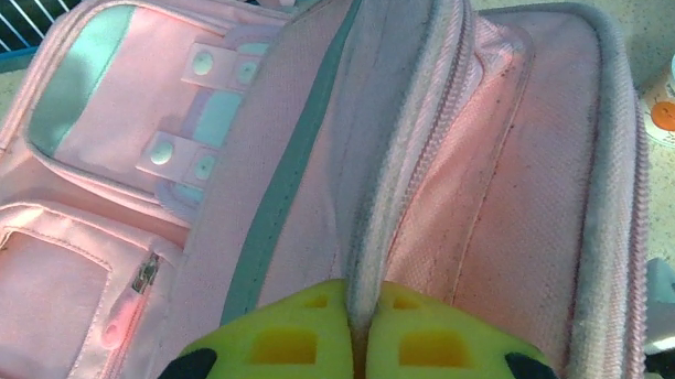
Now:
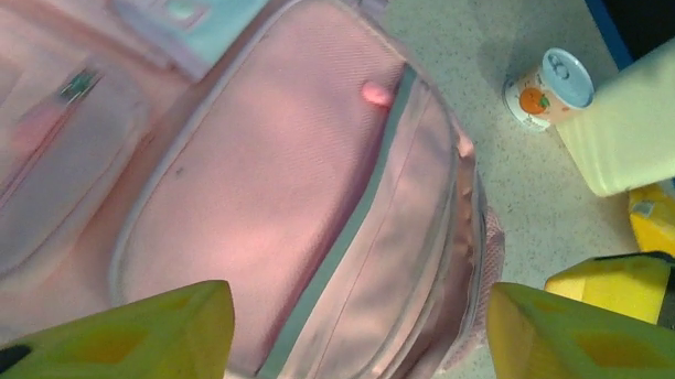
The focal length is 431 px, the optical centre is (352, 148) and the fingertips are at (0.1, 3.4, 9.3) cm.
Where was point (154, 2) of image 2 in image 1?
[187, 170]
